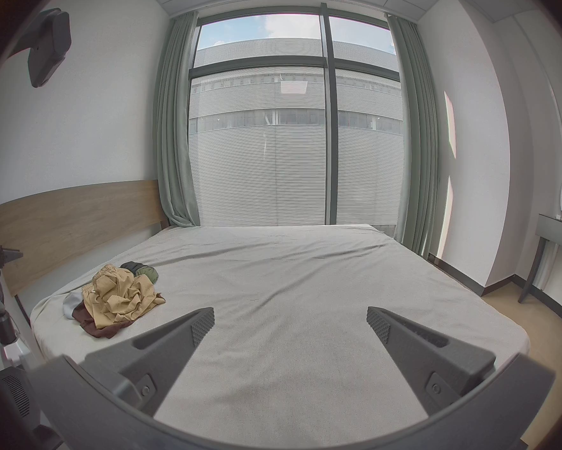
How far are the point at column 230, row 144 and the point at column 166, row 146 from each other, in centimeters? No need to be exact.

approx 60 cm

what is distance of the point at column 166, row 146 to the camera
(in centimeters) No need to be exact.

124 cm from the camera.

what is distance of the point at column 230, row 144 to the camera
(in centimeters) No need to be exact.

Estimated at 146 cm.

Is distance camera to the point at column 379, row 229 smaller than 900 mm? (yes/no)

No.

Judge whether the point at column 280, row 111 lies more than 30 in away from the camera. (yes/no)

Yes.

